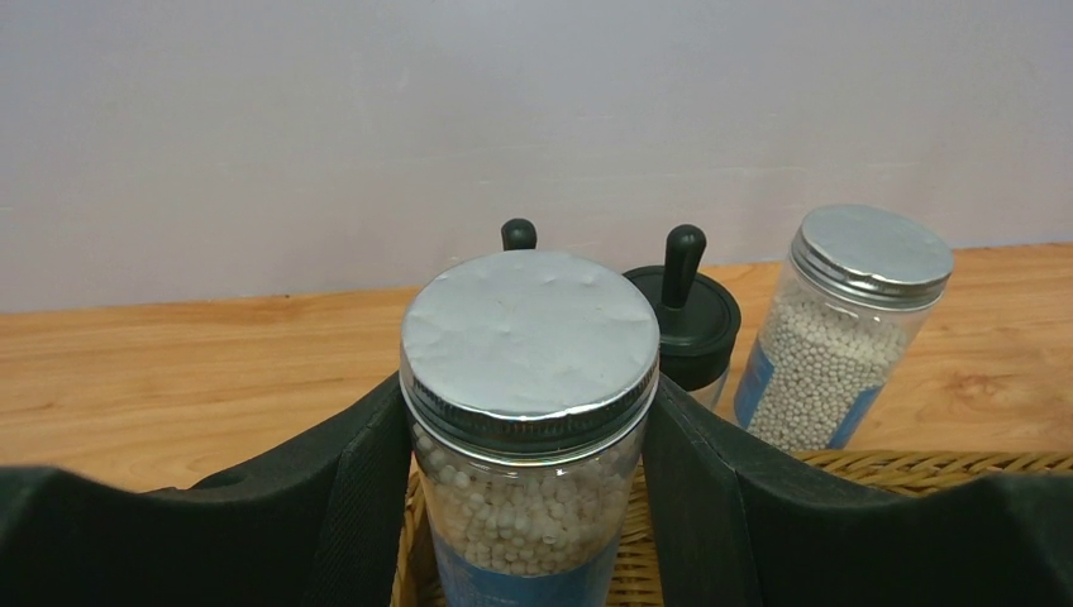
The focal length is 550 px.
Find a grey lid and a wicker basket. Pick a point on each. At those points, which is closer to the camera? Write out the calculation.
Grey lid: at (530, 329), depth ≈ 11.7 cm
Wicker basket: at (904, 473), depth ≈ 23.9 cm
Comparison: 11.7 < 23.9
Closer: grey lid
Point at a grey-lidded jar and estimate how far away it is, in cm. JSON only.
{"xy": [530, 376], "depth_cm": 10.6}
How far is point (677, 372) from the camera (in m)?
0.233
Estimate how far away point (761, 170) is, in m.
0.405
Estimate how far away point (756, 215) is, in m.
0.430
